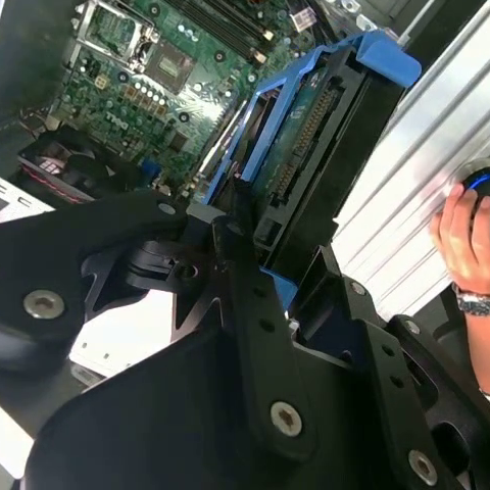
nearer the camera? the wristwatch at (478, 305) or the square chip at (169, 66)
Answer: the square chip
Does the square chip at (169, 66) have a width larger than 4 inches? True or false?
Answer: false
